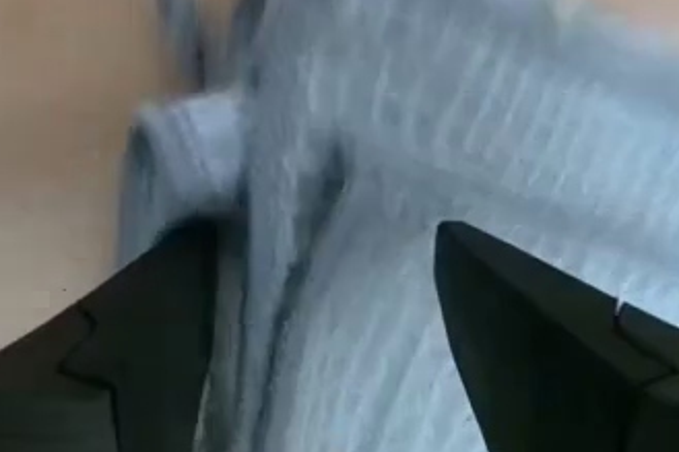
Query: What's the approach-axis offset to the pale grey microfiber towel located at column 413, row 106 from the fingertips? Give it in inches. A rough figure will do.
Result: Around 1 in.
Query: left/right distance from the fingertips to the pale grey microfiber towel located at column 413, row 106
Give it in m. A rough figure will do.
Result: Right: 0.02 m.
